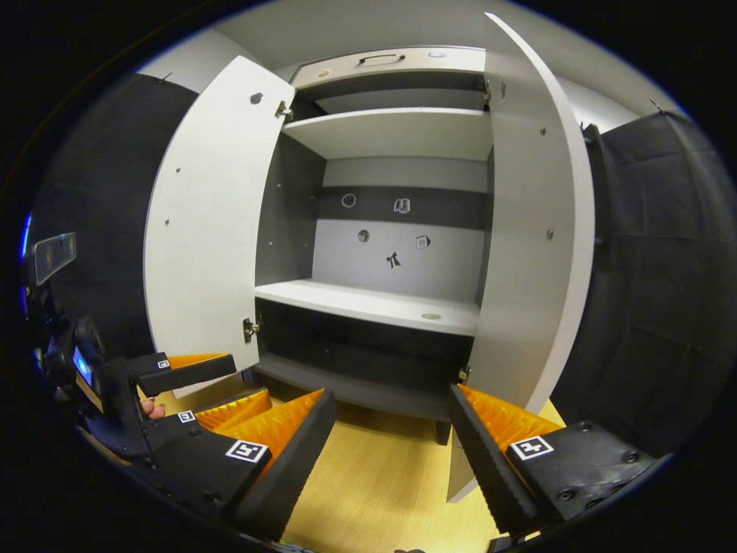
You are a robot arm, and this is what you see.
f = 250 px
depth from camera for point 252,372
Estimated at 59.2 centimetres.
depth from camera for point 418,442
Estimated at 43.6 centimetres.
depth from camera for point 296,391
Estimated at 61.4 centimetres.
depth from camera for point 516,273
Estimated at 21.5 centimetres.
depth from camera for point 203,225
Estimated at 35.4 centimetres.
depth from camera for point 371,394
Estimated at 46.9 centimetres.
